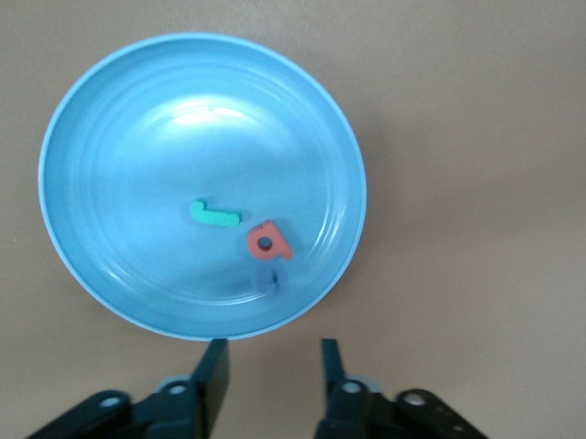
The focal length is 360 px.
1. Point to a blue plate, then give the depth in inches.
(111,137), 8.7 inches
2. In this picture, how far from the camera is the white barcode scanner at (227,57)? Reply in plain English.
The camera can't see the white barcode scanner from here.
